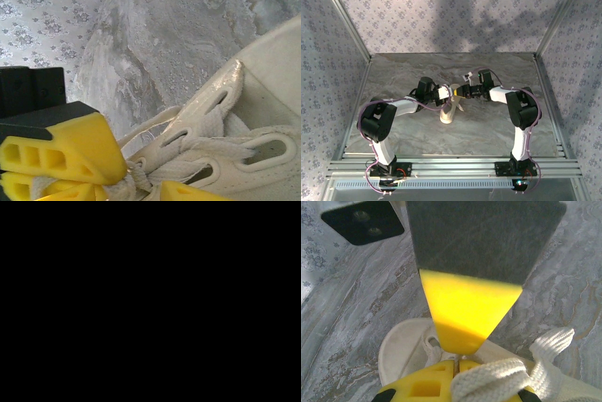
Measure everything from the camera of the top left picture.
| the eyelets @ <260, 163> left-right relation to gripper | right |
